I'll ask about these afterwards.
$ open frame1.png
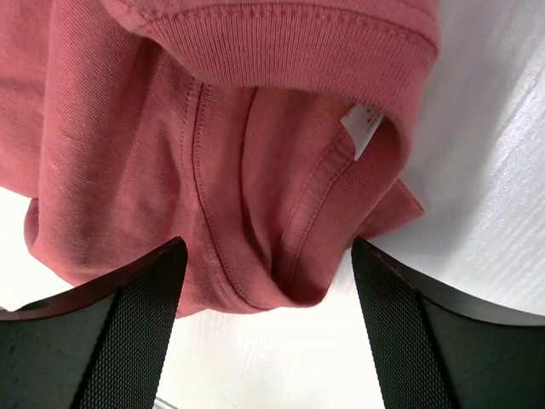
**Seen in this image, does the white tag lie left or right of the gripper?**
right

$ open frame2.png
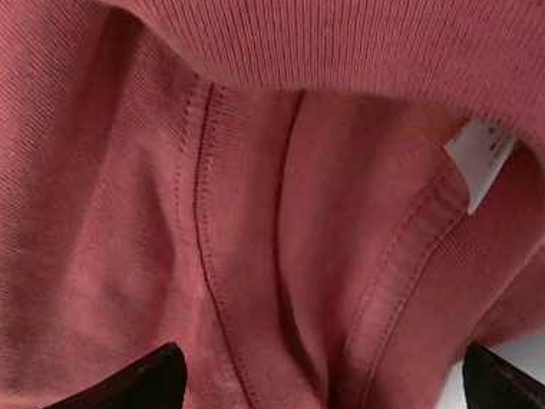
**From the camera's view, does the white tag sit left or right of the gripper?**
right

